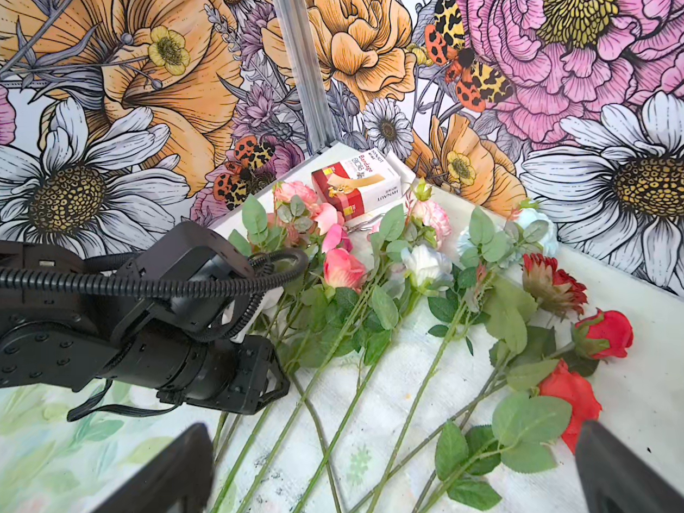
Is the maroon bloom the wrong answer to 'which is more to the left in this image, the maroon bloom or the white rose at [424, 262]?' yes
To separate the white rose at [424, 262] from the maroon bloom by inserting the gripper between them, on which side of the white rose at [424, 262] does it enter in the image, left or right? right
